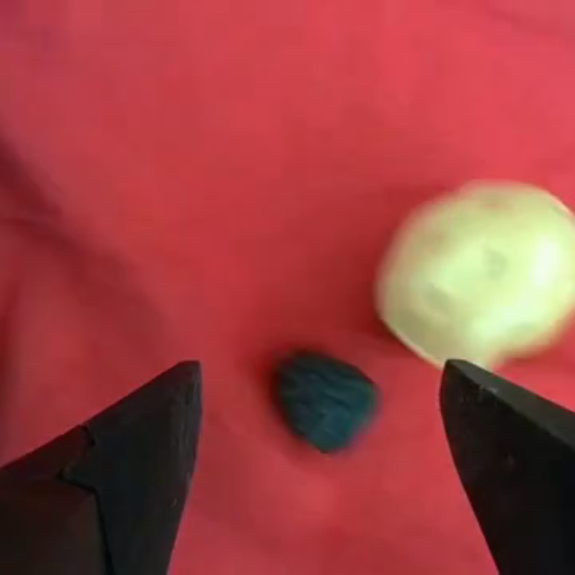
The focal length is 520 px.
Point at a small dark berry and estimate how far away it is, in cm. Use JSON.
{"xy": [323, 398], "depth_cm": 13.9}
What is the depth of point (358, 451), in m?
0.143
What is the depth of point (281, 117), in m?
0.151
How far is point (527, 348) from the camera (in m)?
0.153
